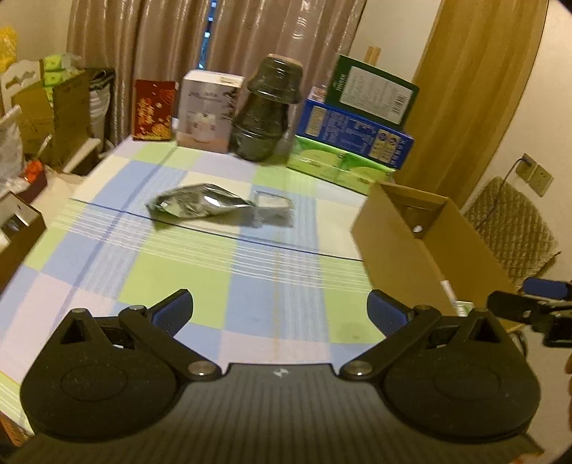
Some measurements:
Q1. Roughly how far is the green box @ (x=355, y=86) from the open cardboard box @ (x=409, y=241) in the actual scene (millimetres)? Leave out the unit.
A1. 372

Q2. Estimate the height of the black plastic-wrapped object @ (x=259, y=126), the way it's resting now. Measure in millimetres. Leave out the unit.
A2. 254

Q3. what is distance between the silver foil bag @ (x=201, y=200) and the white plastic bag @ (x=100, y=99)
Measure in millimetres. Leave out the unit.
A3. 1290

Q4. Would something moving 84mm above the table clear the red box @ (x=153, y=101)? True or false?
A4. False

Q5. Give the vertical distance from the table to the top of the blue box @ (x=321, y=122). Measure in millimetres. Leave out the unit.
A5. 179

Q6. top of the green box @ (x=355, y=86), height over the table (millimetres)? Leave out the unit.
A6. 300

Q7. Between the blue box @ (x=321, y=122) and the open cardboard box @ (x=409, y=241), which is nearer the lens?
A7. open cardboard box

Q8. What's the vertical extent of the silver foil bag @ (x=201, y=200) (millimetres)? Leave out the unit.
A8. 56

